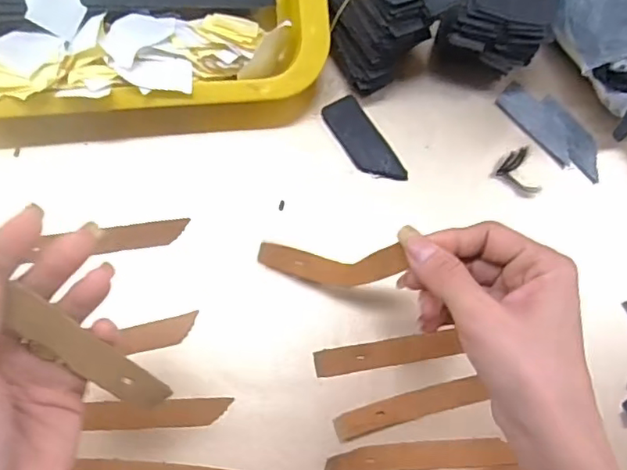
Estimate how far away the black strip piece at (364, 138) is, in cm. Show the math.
Edges: (344, 96), (403, 181)
Real span ≈ 6.9 cm
Span in the image = √((403 − 344)² + (181 − 96)²) = 103 px
Focal length ≈ 570 px
Depth = focal length × real span / span in the image = 570 × 6.9 / 103 = 38.2 cm
